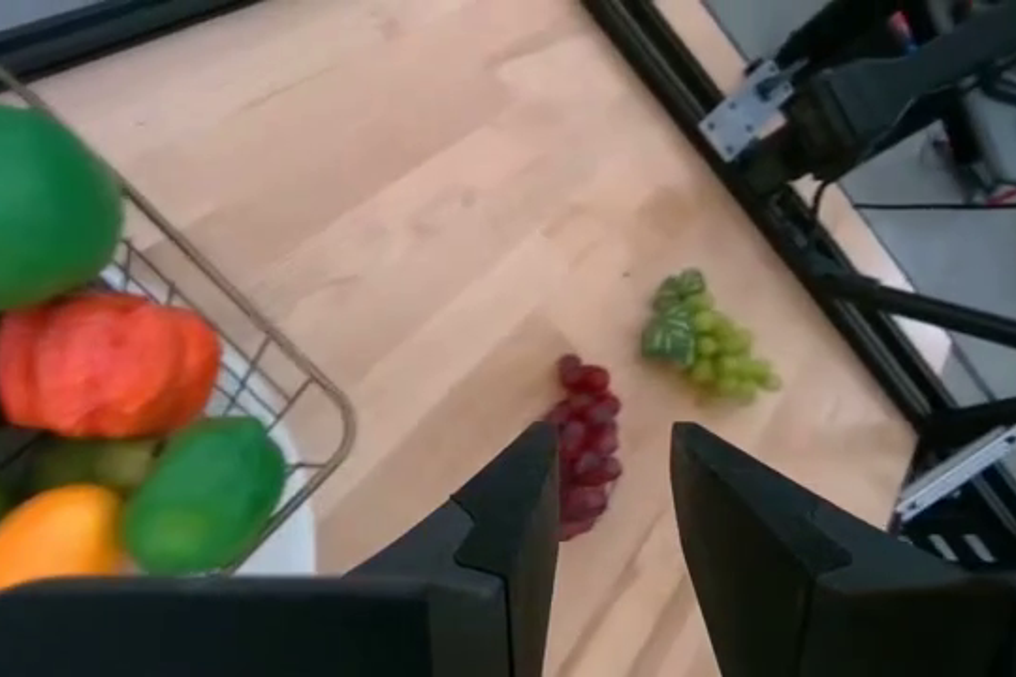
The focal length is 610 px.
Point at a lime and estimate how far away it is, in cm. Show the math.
Pixel: (204, 493)
Endpoints: (154, 463), (258, 535)
Size in the image = √((258 − 154)² + (535 − 463)²) = 126 px
Real size ≈ 4.5 cm
Depth = focal length × real size / size in the image = 610 × 4.5 / 126 = 21.8 cm
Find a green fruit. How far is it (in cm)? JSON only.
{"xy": [17, 198], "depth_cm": 19.3}
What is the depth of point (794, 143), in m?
0.60
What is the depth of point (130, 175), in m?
0.36
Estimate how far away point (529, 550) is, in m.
0.07
